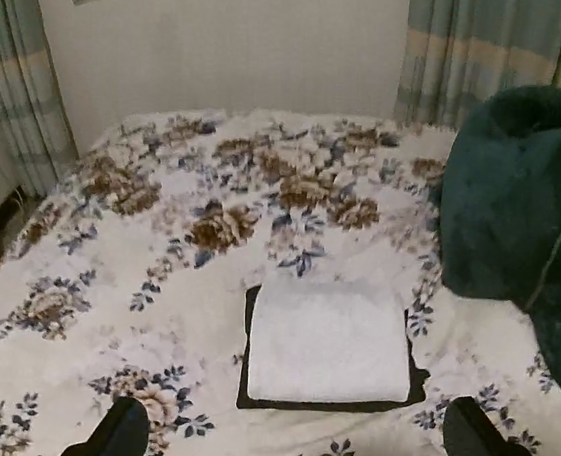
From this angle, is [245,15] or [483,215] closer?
[483,215]

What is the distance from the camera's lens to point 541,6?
44.73 inches

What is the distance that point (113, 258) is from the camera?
0.943 metres

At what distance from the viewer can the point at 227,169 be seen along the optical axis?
120.2 cm

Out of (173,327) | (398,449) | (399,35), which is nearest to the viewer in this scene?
(398,449)

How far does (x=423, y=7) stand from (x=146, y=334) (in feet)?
4.363

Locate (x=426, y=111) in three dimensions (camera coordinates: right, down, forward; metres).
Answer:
(0.549, -0.459, 1.482)

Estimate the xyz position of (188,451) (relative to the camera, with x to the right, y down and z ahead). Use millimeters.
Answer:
(-153, 356, 589)

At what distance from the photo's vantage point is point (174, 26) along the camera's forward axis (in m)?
1.559

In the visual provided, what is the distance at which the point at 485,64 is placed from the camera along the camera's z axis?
135.5 cm

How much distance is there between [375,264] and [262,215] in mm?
312

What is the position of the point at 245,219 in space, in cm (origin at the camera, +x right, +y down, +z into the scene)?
(-8.6, -2.1, 102.9)

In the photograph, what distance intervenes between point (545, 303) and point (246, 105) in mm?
1399

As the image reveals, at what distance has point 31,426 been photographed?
0.605m

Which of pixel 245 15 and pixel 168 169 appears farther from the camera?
pixel 245 15

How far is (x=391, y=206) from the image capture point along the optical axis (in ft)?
3.421

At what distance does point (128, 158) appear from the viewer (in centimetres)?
130.4

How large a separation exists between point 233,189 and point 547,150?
2.696 ft

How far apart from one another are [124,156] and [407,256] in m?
0.953

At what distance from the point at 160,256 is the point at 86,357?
0.298 m

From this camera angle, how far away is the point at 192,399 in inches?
26.11

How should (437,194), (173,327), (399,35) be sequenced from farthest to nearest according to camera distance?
1. (399,35)
2. (437,194)
3. (173,327)

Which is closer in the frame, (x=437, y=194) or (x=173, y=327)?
(x=173, y=327)
